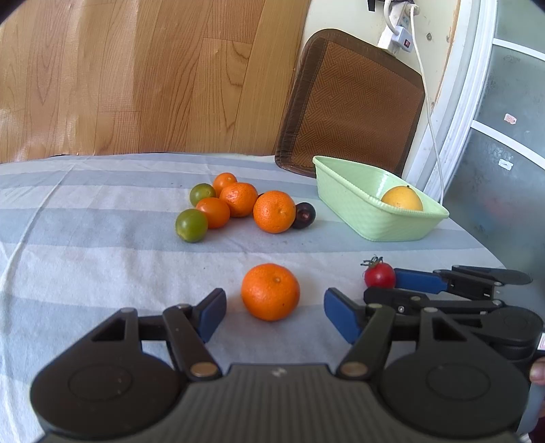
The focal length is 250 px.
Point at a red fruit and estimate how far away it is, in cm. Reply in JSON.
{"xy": [379, 274], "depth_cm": 19.9}
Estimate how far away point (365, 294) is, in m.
0.193
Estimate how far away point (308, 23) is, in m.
0.359
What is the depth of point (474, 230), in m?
0.518
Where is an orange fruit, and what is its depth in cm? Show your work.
Location: (269, 291)
Edges: (240, 292), (299, 292)
Span in the image = 299 - 240 = 59 px
Physical span ≈ 3.7 cm
Depth = focal length · physical span / span in the image = 250 · 3.7 / 59 = 15.7 cm
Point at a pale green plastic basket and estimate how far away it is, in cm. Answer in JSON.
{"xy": [353, 188], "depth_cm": 26.9}
